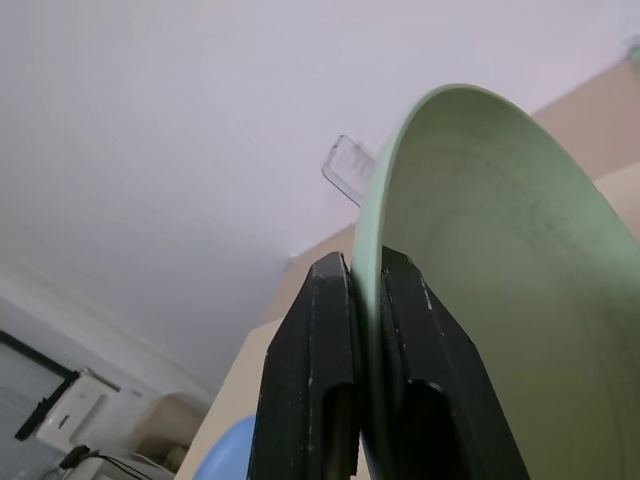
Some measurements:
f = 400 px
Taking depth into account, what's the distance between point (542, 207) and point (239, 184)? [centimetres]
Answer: 67.3 cm
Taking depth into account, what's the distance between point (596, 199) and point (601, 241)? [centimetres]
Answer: 2.1 cm
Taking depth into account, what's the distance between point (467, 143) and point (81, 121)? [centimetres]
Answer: 87.2 cm
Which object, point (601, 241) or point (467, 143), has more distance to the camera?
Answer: point (601, 241)
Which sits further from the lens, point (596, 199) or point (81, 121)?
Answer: point (81, 121)
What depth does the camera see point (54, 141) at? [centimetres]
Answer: 85.1 cm
